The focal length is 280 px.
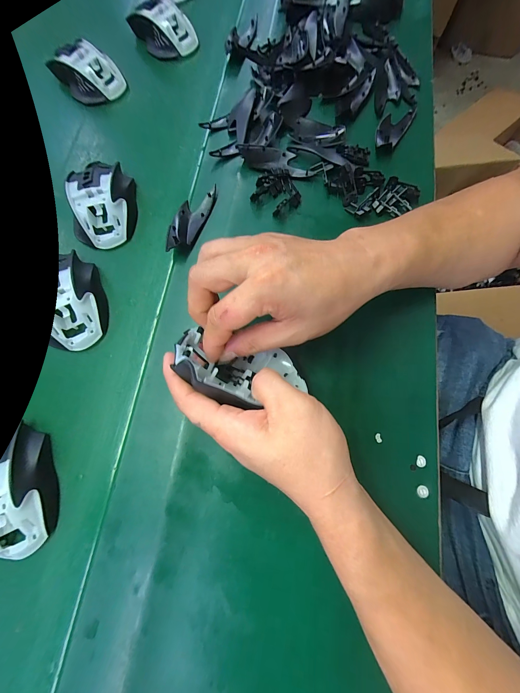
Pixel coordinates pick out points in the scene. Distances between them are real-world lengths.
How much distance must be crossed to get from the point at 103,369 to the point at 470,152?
1.363 metres

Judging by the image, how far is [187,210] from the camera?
331 mm

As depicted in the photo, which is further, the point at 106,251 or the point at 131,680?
the point at 106,251

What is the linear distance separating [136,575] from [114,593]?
20 mm

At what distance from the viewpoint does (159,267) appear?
12.84 inches

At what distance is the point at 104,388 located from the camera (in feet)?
0.944

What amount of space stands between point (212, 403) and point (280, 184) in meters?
0.278

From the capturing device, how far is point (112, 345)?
30.0 cm

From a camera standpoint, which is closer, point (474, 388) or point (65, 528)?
point (65, 528)

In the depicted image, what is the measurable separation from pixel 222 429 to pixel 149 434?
111mm

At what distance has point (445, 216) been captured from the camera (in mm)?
258

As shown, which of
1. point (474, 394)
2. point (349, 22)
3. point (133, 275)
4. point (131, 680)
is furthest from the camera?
point (349, 22)

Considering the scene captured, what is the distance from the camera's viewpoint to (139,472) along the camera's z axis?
0.259 meters

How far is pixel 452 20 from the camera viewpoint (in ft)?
3.402

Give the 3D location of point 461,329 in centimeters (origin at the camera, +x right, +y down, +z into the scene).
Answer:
(29.0, -2.5, 40.4)

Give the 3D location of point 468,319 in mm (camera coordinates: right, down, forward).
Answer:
(312, -40, 418)

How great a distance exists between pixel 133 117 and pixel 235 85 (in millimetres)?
151

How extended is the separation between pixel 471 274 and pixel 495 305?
0.420 metres

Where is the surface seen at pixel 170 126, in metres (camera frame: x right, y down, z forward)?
(-0.121, -0.298, 0.379)

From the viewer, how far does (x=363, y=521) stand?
0.182 metres

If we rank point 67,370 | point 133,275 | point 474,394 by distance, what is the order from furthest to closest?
1. point 474,394
2. point 133,275
3. point 67,370

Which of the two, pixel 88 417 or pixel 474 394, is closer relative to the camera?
pixel 88 417

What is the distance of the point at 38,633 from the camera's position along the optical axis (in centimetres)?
23.2
